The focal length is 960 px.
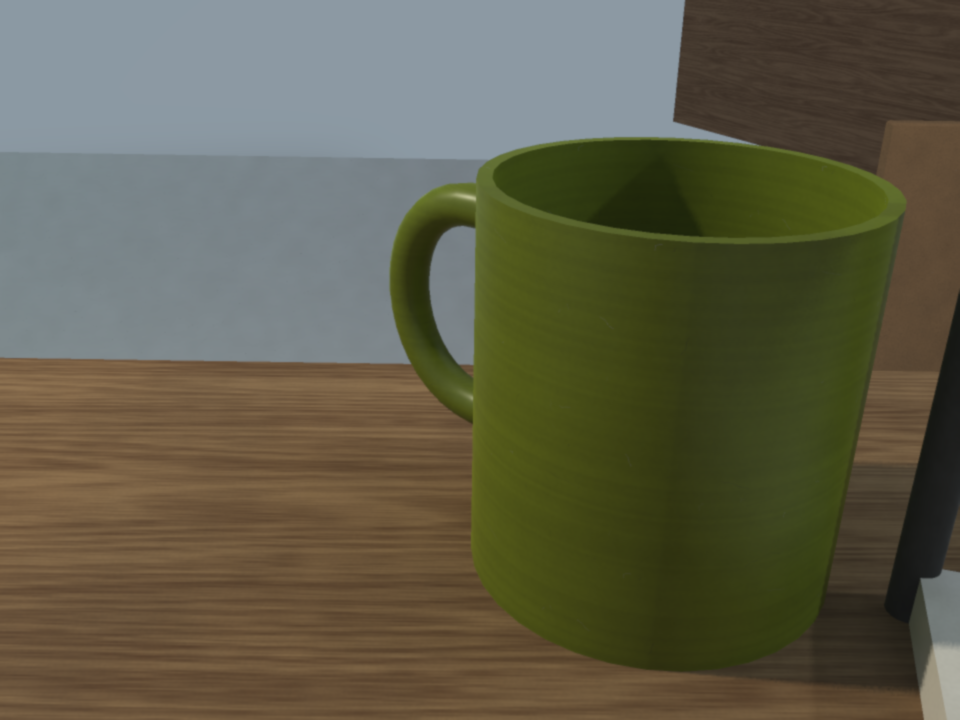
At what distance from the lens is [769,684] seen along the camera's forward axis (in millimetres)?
178

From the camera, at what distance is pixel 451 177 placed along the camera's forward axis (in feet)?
14.158

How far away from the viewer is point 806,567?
0.181 m

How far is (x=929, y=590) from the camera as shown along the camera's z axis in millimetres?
186

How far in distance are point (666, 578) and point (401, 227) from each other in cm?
10.3

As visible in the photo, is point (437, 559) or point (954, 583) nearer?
point (954, 583)

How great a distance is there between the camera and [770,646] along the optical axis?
0.184 metres

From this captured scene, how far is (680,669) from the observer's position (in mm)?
180

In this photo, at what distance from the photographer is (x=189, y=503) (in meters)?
0.230

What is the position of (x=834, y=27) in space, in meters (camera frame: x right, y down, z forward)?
(1.661, -1.558, 4.488)

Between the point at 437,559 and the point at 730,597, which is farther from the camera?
the point at 437,559

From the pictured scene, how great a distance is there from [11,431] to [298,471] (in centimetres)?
8.3

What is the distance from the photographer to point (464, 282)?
3.073 meters

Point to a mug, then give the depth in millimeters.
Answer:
[658, 384], 157 millimeters

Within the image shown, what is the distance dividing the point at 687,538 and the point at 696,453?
0.017 metres

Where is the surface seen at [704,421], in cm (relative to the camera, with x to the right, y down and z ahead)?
(3.7, 1.0, 15.8)

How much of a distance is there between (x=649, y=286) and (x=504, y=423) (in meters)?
0.043
